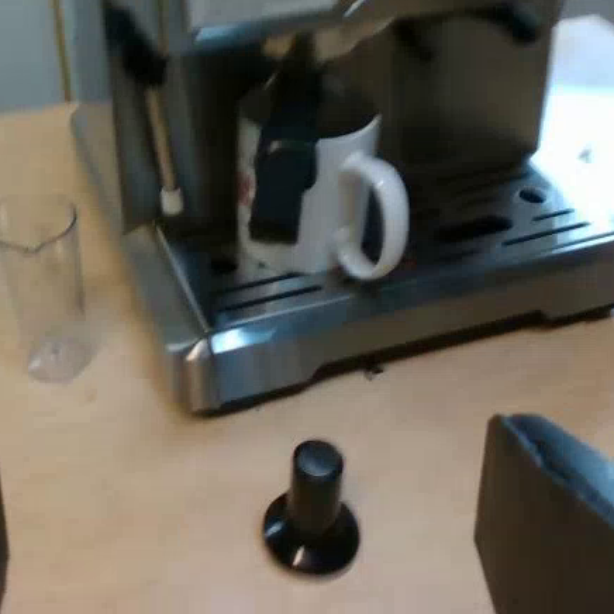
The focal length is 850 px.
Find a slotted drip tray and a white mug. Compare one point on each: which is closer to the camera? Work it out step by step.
Slotted drip tray: at (479, 220), depth ≈ 55.8 cm
White mug: at (348, 166), depth ≈ 46.5 cm
Compare the depths: 46.5 < 55.8
Closer to the camera: white mug
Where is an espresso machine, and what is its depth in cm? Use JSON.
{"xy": [213, 0], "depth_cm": 36.1}
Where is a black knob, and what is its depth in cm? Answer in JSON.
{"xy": [310, 530], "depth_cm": 41.8}
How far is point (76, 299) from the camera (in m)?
0.496
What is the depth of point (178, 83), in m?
0.483
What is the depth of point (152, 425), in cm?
49.7
